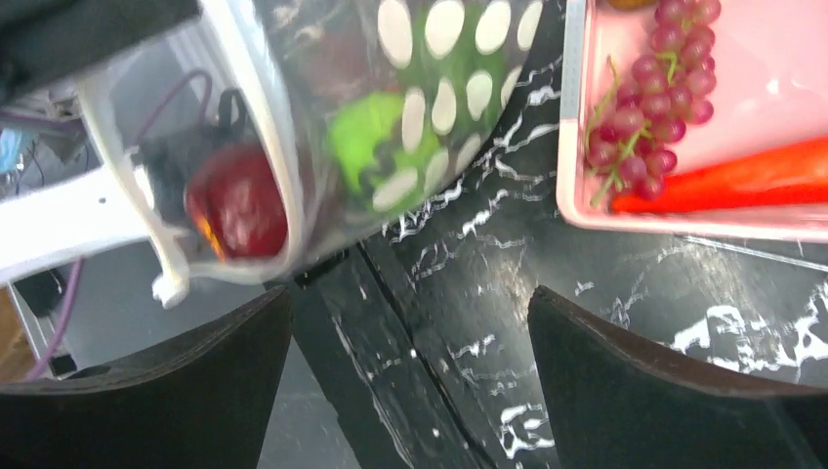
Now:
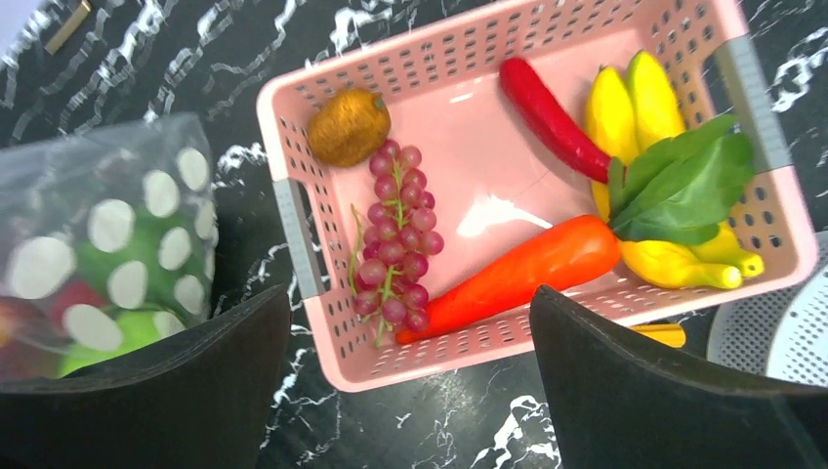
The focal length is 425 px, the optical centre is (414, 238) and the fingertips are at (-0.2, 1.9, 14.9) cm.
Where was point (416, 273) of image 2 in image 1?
[669, 138]
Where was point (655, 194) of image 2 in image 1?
out of view
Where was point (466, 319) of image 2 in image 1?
[710, 203]
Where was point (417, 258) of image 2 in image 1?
[675, 123]
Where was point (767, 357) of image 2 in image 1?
out of view
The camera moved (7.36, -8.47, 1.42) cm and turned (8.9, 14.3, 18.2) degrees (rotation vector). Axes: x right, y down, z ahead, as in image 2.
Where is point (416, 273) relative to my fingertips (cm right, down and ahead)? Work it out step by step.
Match in image 1: (669, 138)
Lens distortion: small
With the camera's turn undone = (669, 138) rotated by (-8.9, -14.3, -18.2) degrees = (510, 162)
Disparity in y = 162 − 273 = -111 px
Pixels from centre = 162 − 238 = -76 px
Depth = (focal length × move down − pixels from centre × move ahead) ÷ disparity = (425 × (-8.47) − (-76) × 1.42) ÷ (-111) = (-3599.75 − (-107.92)) ÷ (-111) = -3491.83 ÷ (-111) = 31.5 cm
Right of the camera = (x − centre x) × depth ÷ focal length = (416 − 414) × 31.5 ÷ 425 = 0.1 cm
Down from the camera = (y − centre y) × depth ÷ focal length = (273 − 238) × 31.5 ÷ 425 = 2.6 cm
Offset = (right, down, depth) − fingertips = (0.1, 2.6, 31.5) − (-0.2, 1.9, 14.9) = (0.3, 0.7, 16.6) cm
Is that point where the fingertips would close? no
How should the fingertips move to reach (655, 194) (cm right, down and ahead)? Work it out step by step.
Match in image 1: out of view, so can't triangulate
Estimated depth ≈ 25.7 cm
Right of the camera = (x − centre x) × depth ÷ focal length = (655 − 414) × 25.7 ÷ 425 = 14.6 cm
Down from the camera = (y − centre y) × depth ÷ focal length = (194 − 238) × 25.7 ÷ 425 = -2.7 cm
Offset = (right, down, depth) − fingertips = (14.6, -2.7, 25.7) − (-0.2, 1.9, 14.9) = (14.8, -4.6, 10.8) cm
Is that point where the fingertips would close? no
